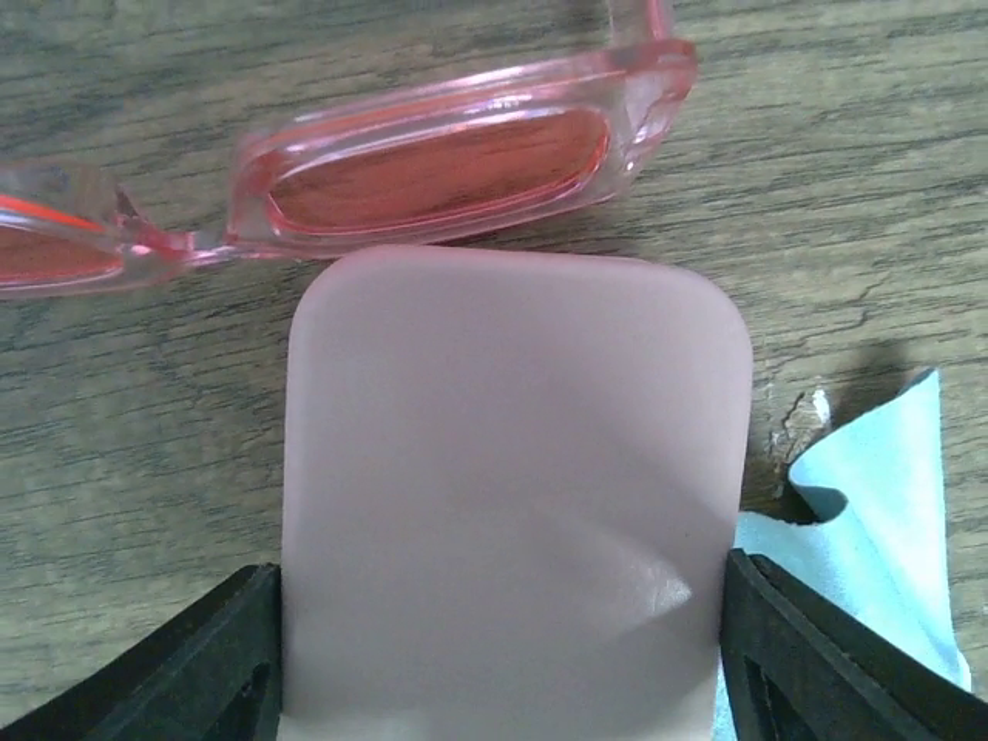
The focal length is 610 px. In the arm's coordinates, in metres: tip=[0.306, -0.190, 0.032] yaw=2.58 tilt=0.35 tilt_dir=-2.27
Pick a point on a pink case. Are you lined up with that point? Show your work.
Pink case: at (516, 428)
Spot straight below the gripper: (504, 596)
Error right in the image ≈ 0.003 m
Error up in the image ≈ 0.028 m
Image right, in the arm's axes = (cos(yaw), sin(yaw)) = (cos(2.58), sin(2.58)) = (-0.846, 0.533)
Image up, in the arm's axes = (-sin(yaw), cos(yaw)) = (-0.533, -0.846)
Move = error right × image right + error up × image up = 0.003 × (-0.846, 0.533) + 0.028 × (-0.533, -0.846) = (-0.017, -0.022) m
Goal = tip + move = (0.306, -0.190) + (-0.017, -0.022) = (0.289, -0.212) m
Distance to move = √((-0.017)² + (-0.022)²) = 0.028 m
Lined up (within 0.02 m)? 0.028 ≥ 0.02, so no
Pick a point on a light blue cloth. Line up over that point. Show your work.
Light blue cloth: at (869, 479)
Spot straight below the gripper: (504, 596)
Error right in the image ≈ 0.073 m
Error up in the image ≈ 0.012 m
Image right, in the arm's axes = (cos(yaw), sin(yaw)) = (cos(2.58), sin(2.58)) = (-0.846, 0.533)
Image up, in the arm's axes = (-sin(yaw), cos(yaw)) = (-0.533, -0.846)
Move = error right × image right + error up × image up = 0.073 × (-0.846, 0.533) + 0.012 × (-0.533, -0.846) = (-0.068, 0.029) m
Goal = tip + move = (0.306, -0.190) + (-0.068, 0.029) = (0.238, -0.161) m
Distance to move = √((-0.068)² + 0.029²) = 0.074 m
Lined up already (within 0.02 m)? 0.074 ≥ 0.02, so no
